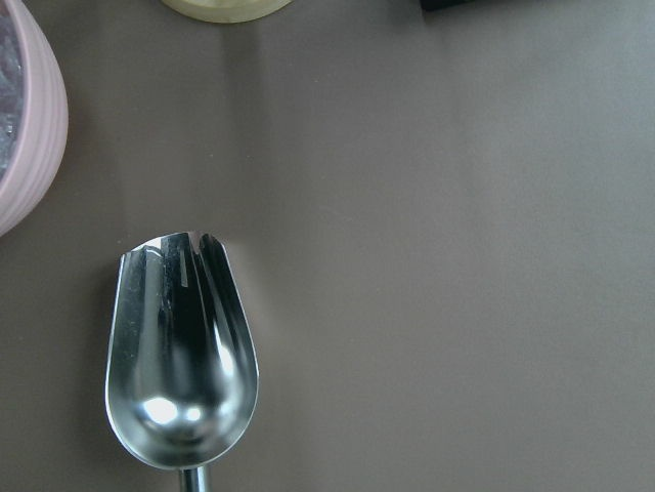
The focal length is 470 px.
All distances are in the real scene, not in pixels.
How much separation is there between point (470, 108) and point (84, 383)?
0.331 m

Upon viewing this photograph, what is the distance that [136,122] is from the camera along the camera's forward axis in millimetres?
331

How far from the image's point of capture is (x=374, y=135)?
0.325 meters

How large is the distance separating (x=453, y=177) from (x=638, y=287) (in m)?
0.144

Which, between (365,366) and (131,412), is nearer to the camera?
(131,412)

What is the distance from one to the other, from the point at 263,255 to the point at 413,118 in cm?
14.0

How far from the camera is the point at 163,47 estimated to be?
0.330 m

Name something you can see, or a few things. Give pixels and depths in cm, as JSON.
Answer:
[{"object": "pink bowl", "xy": [26, 123], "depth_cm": 23.4}, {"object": "scoop", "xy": [182, 354], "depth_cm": 30.4}]

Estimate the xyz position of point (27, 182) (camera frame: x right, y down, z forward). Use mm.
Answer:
(-161, -33, 252)

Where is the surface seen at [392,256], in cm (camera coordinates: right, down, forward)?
(4.4, 0.8, 32.6)

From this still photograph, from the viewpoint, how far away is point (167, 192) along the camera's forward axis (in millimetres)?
331

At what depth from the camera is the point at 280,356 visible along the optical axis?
33.0cm

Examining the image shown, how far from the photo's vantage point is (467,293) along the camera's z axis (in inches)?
12.75

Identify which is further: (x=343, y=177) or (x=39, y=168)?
(x=343, y=177)

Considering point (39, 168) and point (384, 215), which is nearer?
point (39, 168)

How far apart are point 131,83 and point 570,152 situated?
305 millimetres

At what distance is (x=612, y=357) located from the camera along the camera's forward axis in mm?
320

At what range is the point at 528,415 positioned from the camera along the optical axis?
0.323 metres
